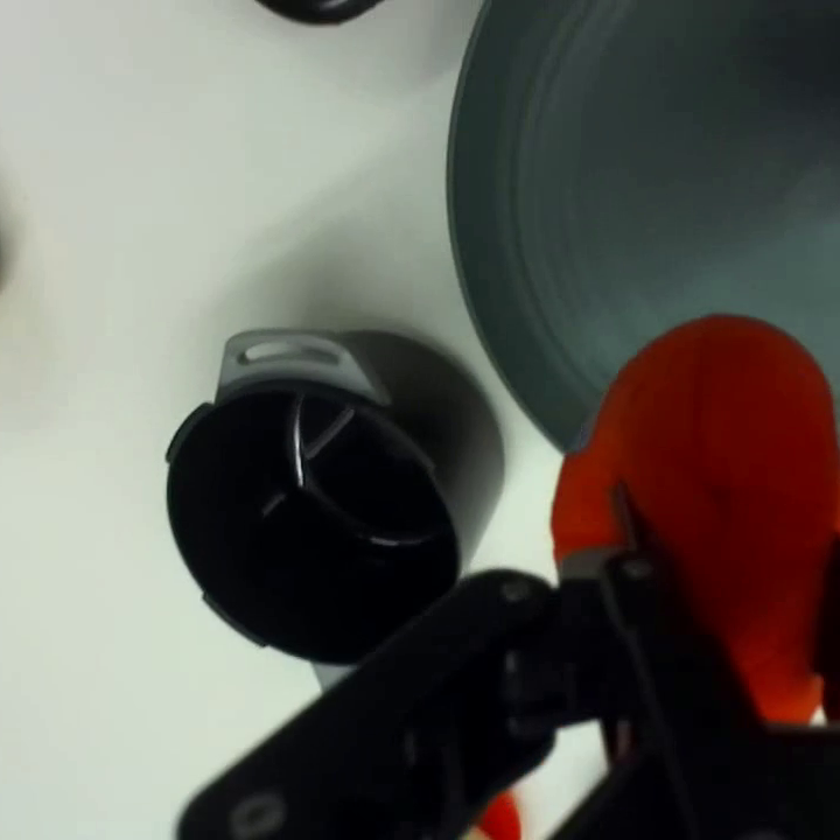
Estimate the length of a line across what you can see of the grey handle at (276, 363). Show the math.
Physical span ≈ 5.0 cm
Edge pixels: (223, 361), (367, 369)
Span in the image = sqrt((367 - 223)^2 + (369 - 361)^2) = 144 px
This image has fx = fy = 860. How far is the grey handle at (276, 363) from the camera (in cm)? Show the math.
Distance = focal length * physical span / span in the image = 860 * 5.0 / 144 = 29.9 cm
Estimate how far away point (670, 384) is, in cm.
15.5
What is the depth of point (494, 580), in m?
0.121
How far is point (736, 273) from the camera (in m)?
0.315
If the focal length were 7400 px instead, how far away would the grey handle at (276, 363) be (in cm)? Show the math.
Distance = focal length * physical span / span in the image = 7400 * 5.0 / 144 = 256.9 cm
